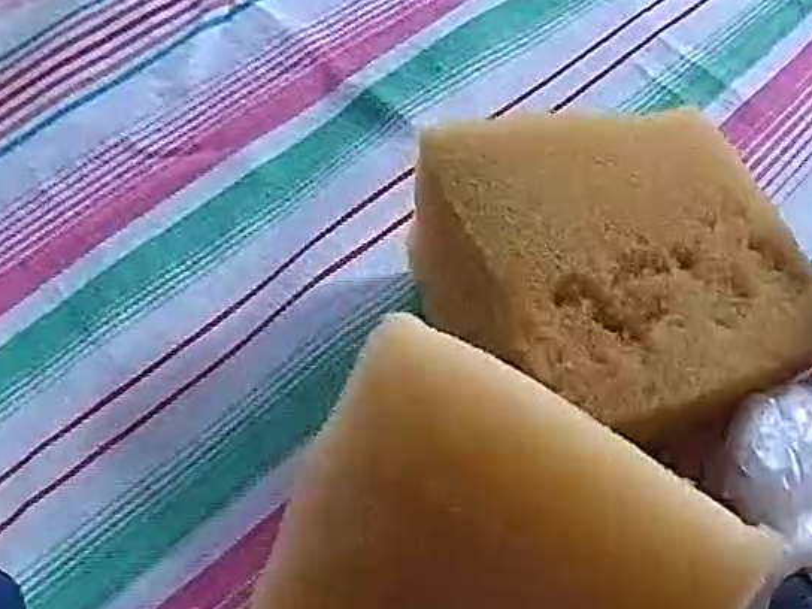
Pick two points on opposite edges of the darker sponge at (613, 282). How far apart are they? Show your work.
Real size: about 6.5 cm
Edges: (500, 117), (712, 427)
Size in pixels = sqrt((712 - 500)^2 + (427 - 117)^2) = 376 px
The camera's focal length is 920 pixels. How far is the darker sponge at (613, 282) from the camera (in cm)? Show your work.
Depth = focal length * real size / size in pixels = 920 * 6.5 / 376 = 15.9 cm
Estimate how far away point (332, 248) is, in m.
0.189
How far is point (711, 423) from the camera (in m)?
0.144
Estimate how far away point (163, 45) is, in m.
0.221
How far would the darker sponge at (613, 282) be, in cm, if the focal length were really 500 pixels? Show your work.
Depth = focal length * real size / size in pixels = 500 * 6.5 / 376 = 8.6 cm
